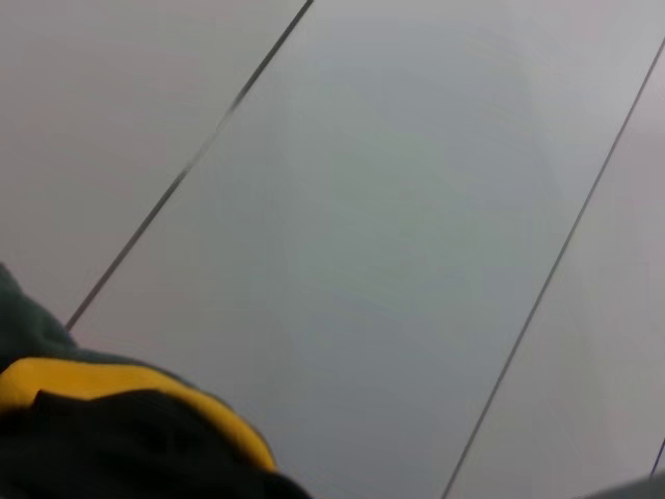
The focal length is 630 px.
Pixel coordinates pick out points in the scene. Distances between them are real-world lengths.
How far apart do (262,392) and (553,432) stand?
358 mm

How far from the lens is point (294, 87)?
53.3 cm

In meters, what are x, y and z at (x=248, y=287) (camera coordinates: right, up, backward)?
(-0.063, -0.028, -0.516)

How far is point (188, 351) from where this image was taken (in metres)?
0.492

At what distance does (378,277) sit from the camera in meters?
0.567

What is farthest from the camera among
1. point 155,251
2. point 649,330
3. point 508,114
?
point 649,330

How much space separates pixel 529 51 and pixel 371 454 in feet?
1.373

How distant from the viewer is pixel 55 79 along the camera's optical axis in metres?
0.452

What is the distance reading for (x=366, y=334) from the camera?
1.841 ft

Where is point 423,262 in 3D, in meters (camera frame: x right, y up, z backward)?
(0.090, -0.009, -0.585)

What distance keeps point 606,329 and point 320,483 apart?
402mm

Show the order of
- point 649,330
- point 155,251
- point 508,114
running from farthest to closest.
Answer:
1. point 649,330
2. point 508,114
3. point 155,251

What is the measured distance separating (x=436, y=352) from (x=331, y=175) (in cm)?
19.6

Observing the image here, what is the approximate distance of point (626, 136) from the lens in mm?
748

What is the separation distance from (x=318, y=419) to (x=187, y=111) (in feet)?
0.909

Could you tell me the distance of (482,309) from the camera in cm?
61.7

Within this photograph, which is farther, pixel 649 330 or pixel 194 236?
pixel 649 330

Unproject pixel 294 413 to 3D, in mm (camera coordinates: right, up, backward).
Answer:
(-26, -134, -531)

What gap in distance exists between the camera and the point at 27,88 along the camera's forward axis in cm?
44.1

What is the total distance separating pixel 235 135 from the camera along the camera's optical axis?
509mm

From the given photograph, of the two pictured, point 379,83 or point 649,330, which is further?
point 649,330

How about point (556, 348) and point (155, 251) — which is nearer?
point (155, 251)

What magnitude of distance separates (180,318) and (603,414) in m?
0.529
